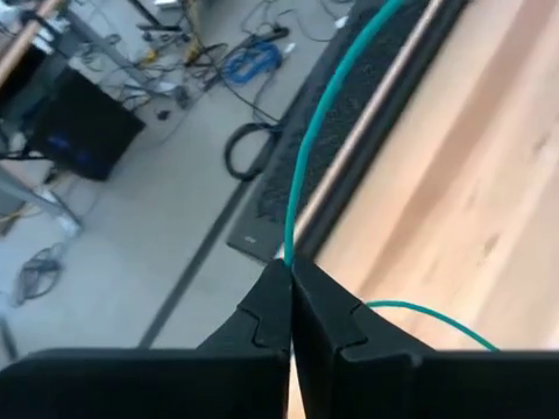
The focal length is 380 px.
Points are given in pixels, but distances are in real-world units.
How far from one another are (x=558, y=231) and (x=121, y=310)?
5.609 feet

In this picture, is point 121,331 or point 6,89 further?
point 6,89

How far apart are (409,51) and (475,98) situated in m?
0.089

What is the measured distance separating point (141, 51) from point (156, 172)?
4.322 ft

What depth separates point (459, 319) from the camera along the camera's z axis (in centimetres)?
28.5

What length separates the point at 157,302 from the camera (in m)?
1.561

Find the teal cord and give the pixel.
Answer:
[309, 137]

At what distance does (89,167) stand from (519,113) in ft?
7.508

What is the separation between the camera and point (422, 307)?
11.58 inches

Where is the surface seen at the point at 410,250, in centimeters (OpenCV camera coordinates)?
(11.0, 3.5, 32.7)

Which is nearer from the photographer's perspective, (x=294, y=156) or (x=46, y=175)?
(x=294, y=156)

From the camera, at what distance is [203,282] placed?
1.481 meters

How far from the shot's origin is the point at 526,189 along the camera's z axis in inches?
11.92

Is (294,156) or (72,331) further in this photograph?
(72,331)

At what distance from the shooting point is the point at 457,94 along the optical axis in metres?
0.371

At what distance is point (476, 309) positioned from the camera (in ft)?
0.927

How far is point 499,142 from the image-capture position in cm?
33.0

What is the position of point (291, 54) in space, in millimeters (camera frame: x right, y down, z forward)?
(55, -745, 1817)
